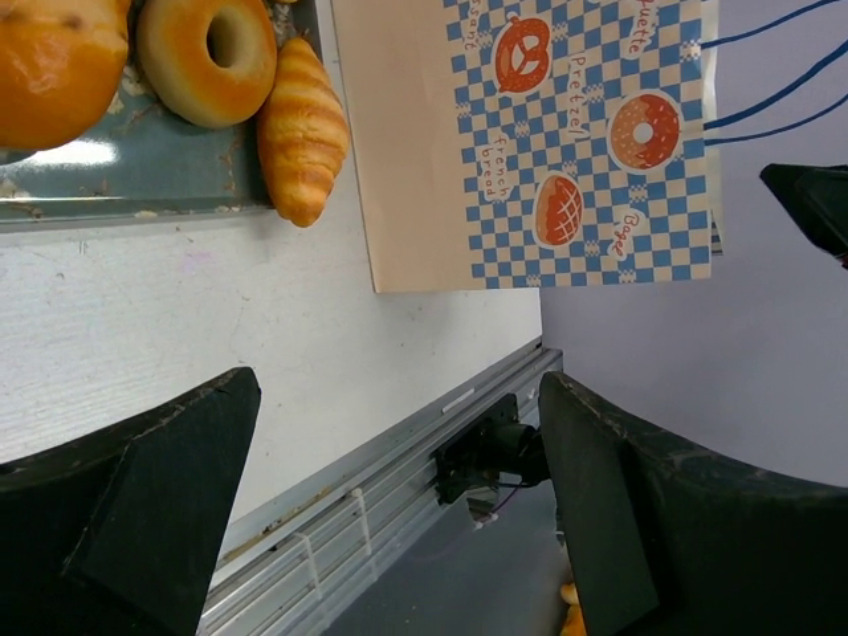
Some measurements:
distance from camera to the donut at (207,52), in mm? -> The camera is 302 millimetres from the donut at (207,52).
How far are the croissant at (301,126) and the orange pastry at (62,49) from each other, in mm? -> roughly 147 millimetres
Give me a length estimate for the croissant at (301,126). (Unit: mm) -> Probably 111 millimetres.
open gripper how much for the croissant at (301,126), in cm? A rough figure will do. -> Best guess: 6 centimetres.
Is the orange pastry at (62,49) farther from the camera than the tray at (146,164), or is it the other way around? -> The tray is further away.
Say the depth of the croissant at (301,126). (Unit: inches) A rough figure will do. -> 14 inches or so.
